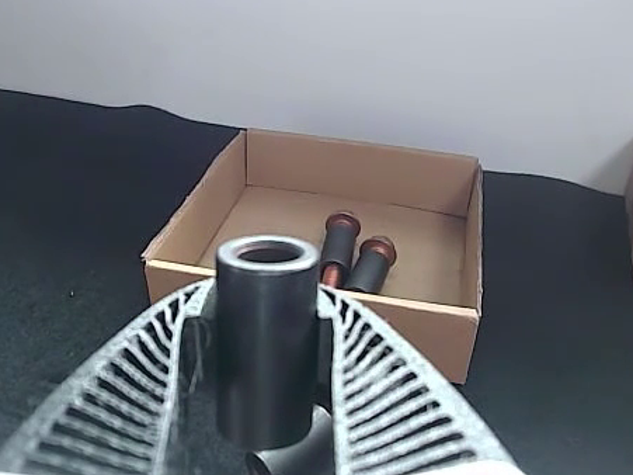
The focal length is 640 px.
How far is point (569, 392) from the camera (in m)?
0.286
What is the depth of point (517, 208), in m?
0.423
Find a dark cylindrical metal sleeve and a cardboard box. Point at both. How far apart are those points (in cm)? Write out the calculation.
Dark cylindrical metal sleeve: at (265, 314), depth ≈ 11.5 cm
Cardboard box: at (275, 181), depth ≈ 43.3 cm
Difference across the image ≈ 2.9 cm
Depth difference = 43.3 − 11.5 = 31.8 cm
Total distance = √(difference across the image² + depth difference²) = √(2.9² + 31.8²) = 31.9 cm
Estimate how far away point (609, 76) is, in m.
0.413
